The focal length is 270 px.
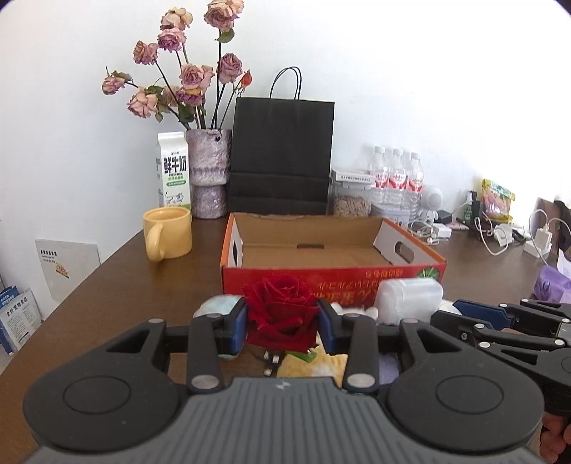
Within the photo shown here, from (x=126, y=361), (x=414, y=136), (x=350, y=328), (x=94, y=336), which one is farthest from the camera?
(x=414, y=136)

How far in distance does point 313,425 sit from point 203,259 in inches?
18.29

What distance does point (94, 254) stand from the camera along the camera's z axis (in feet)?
2.819

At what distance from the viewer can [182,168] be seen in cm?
61.2

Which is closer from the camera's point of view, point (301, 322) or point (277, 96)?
point (301, 322)

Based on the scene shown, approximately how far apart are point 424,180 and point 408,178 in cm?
10.0

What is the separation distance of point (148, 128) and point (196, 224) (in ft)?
1.221

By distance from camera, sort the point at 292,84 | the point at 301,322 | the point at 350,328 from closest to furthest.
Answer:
the point at 350,328 < the point at 301,322 < the point at 292,84

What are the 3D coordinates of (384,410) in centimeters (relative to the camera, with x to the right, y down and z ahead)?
(2.3, 4.0, 4.9)

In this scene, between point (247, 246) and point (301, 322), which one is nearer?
point (301, 322)

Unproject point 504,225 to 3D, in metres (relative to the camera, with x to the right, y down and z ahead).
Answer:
(0.718, -0.042, 0.648)

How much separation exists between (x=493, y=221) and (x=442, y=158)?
314mm

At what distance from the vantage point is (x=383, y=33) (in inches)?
24.05

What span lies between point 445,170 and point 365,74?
16.34 inches

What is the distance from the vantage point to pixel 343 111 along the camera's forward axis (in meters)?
0.711

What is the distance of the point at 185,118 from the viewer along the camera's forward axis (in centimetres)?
59.9

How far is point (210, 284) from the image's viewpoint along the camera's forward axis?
0.400 meters

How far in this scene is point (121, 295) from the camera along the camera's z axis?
343mm

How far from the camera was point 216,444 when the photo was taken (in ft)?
0.126

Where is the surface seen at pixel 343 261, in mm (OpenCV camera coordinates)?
(114, 44, 507)

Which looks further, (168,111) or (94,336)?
(168,111)

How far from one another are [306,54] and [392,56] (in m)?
0.275

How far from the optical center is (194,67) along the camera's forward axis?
1.540ft
